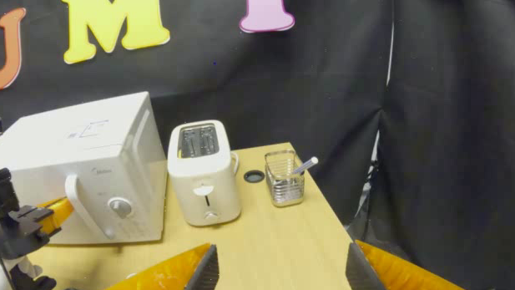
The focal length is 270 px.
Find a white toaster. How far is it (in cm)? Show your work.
Location: (201, 162)
Endpoints: (170, 179), (236, 168)
Size in the image = sqrt((236 - 170)**2 + (179 - 168)**2) = 67 px
True size ~ 12.3 cm
Depth = focal length * true size / size in the image = 270 * 12.3 / 67 = 49.6 cm
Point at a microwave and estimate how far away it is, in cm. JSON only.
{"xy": [79, 152], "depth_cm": 34.6}
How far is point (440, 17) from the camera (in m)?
0.569
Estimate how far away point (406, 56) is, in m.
0.772
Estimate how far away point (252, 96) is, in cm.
84.9
